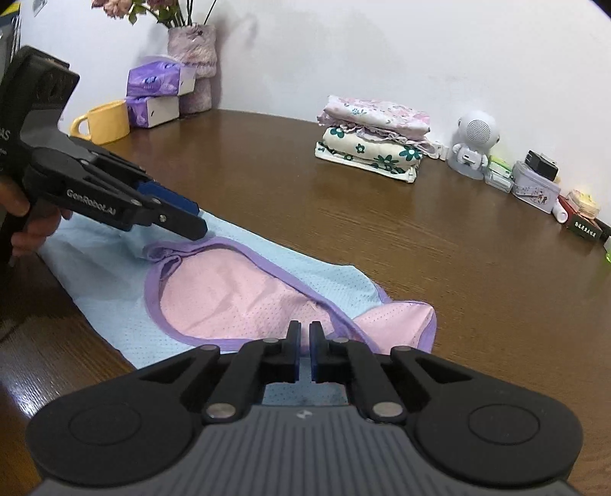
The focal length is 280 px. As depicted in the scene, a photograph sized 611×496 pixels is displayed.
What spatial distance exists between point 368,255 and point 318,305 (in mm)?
88

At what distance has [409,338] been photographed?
0.164 meters

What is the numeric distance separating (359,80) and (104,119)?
1.792 ft

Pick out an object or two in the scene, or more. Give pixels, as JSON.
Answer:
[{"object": "blue-and-pink mesh garment", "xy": [237, 294]}]

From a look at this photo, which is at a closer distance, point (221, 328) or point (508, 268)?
point (221, 328)

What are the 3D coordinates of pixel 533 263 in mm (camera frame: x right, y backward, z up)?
(291, -278, -7)

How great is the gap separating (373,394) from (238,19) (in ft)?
2.640

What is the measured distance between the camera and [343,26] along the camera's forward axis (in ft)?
1.499

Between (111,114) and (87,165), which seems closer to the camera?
(87,165)

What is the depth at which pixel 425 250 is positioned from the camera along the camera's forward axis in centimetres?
26.9

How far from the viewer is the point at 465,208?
35.9cm

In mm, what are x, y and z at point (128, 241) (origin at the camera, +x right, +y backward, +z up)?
(-162, -225, 15)

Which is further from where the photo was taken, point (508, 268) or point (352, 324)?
point (508, 268)

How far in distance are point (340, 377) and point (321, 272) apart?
13.3 cm

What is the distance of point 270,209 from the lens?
0.297 metres

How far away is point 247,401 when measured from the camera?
0.061m

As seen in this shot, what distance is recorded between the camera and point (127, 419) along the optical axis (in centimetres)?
4.5

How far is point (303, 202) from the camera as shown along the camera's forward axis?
0.314 m
